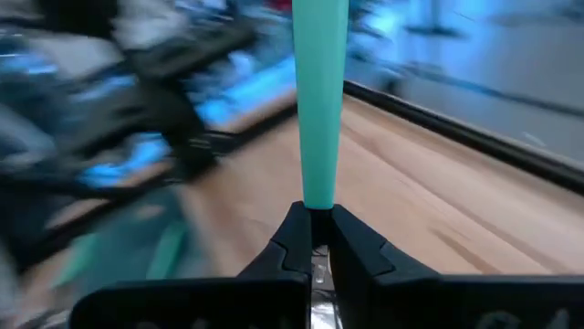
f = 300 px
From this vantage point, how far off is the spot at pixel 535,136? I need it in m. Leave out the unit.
1.5
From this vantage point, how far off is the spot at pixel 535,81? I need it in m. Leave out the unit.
1.9
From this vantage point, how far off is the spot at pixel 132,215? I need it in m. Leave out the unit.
0.5
